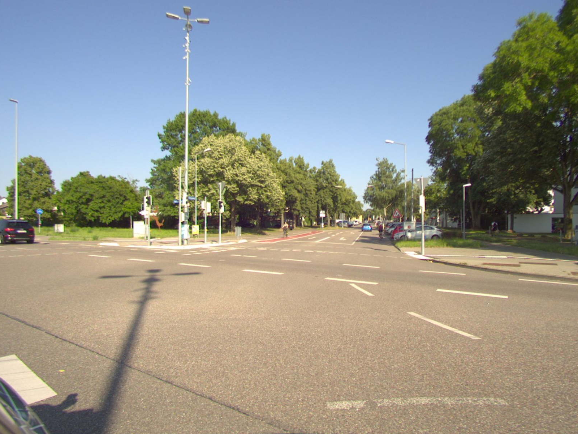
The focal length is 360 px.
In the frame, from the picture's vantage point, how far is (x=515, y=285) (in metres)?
9.24

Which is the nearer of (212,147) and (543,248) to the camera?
(543,248)

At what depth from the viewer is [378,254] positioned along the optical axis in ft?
65.1

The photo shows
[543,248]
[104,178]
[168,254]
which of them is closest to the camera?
[168,254]

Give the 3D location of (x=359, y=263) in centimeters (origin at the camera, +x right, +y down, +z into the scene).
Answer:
(285, 181, 1441)

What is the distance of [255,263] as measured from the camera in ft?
45.5

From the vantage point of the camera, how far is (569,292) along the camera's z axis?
8190 millimetres

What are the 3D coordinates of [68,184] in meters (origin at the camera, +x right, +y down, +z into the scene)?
(-40.74, -5.89, 67.23)

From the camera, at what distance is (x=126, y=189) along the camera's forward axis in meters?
71.1

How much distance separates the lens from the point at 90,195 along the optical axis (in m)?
66.2

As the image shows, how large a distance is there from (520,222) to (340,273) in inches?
2066

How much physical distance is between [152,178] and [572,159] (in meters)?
58.6

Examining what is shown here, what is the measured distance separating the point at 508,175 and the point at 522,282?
31736 millimetres

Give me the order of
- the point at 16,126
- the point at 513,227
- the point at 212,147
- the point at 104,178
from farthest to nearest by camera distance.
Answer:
the point at 104,178
the point at 513,227
the point at 212,147
the point at 16,126

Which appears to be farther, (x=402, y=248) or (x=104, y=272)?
(x=402, y=248)

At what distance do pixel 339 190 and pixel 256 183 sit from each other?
3792 centimetres

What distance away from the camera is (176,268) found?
11.9 m

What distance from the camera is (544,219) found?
4919 centimetres

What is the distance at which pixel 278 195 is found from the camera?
135ft

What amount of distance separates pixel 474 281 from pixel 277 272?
5555 mm

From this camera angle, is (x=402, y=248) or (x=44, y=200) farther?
(x=44, y=200)

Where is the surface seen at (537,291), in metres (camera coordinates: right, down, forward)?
(5.90, 1.71, 8.48)

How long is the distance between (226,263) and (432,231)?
903 inches
